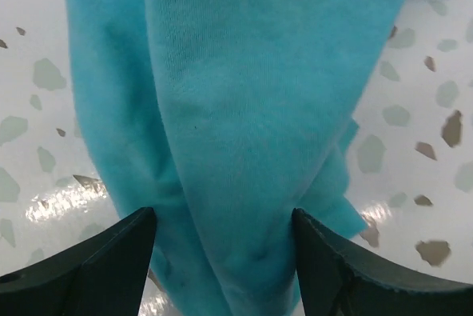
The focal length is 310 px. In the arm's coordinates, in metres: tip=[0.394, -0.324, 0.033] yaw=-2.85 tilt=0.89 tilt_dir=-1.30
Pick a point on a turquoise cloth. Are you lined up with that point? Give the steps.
Turquoise cloth: pixel (219, 79)
Spot straight below the gripper: (222, 215)
Error right in the picture ~ -0.001 m
Error up in the picture ~ 0.057 m
Picture right, in the arm's axes = (cos(yaw), sin(yaw)) = (cos(-2.85), sin(-2.85)) = (-0.958, -0.287)
Picture up, in the arm's axes = (-sin(yaw), cos(yaw)) = (0.287, -0.958)
Move = error right * picture right + error up * picture up = -0.001 * (-0.958, -0.287) + 0.057 * (0.287, -0.958) = (0.017, -0.054) m
New position = tip + move = (0.394, -0.324) + (0.017, -0.054) = (0.411, -0.378) m
Length of the move = sqrt(0.017**2 + (-0.054)**2) = 0.057 m
Lined up (within 0.02 m)? 0.057 >= 0.02, so no
